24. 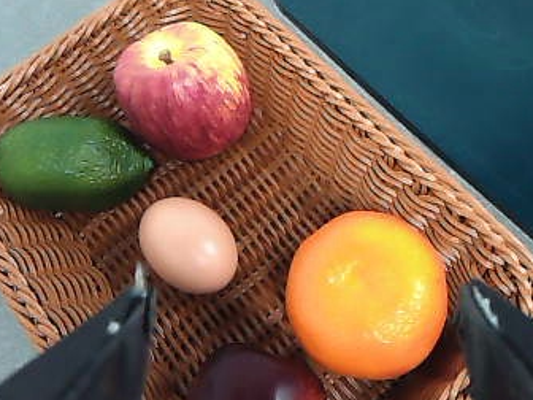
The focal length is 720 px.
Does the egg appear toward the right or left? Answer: Left.
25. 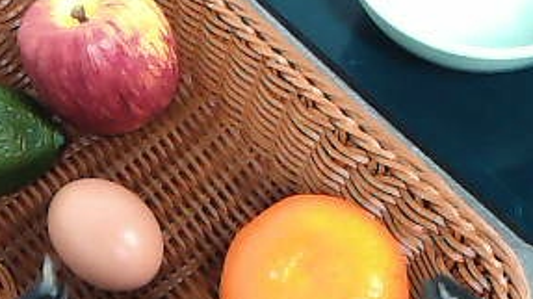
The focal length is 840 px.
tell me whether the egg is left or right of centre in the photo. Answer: Left.
